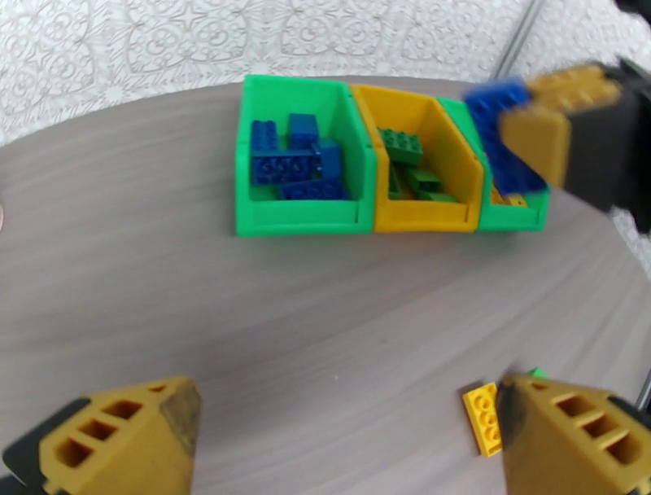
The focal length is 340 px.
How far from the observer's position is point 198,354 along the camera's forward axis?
0.232 m

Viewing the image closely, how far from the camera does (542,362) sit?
295 mm

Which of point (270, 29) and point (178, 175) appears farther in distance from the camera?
point (270, 29)

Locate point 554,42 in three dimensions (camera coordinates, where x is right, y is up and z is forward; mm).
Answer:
(503, 457, 564)

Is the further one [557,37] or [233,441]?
[557,37]

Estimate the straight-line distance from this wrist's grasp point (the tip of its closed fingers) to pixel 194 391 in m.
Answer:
0.048

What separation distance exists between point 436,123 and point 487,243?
6.20 inches

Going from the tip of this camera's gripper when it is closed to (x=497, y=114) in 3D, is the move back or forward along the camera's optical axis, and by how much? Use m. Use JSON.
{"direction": "forward", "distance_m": 0.052}

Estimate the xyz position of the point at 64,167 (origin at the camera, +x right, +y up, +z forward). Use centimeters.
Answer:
(-33.7, 8.5, 29.6)

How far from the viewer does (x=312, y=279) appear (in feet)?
0.972

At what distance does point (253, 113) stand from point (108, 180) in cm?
18.6

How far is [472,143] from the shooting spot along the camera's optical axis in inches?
13.81

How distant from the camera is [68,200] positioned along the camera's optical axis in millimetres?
273

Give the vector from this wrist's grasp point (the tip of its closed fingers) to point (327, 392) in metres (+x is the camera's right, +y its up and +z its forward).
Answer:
(-0.012, -0.069, 0.150)

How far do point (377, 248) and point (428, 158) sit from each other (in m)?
0.155

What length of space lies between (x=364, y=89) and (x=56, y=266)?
38.5 cm

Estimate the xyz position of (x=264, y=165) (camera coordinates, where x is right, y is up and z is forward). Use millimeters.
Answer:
(-76, 72, 332)

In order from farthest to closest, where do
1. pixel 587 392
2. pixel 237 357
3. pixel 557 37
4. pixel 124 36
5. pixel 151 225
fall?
pixel 557 37
pixel 124 36
pixel 151 225
pixel 237 357
pixel 587 392

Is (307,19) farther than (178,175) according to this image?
Yes

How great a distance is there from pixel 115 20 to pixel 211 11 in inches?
5.66

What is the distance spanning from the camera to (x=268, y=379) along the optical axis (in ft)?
0.771

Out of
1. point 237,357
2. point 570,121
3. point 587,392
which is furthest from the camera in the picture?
point 237,357

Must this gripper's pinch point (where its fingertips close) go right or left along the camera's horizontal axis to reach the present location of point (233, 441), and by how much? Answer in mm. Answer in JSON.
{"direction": "left", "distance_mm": 79}

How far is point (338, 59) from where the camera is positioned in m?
0.542

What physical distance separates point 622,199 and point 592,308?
351mm

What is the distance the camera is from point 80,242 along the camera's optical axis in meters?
0.252

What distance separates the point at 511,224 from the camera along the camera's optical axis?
1.164 ft
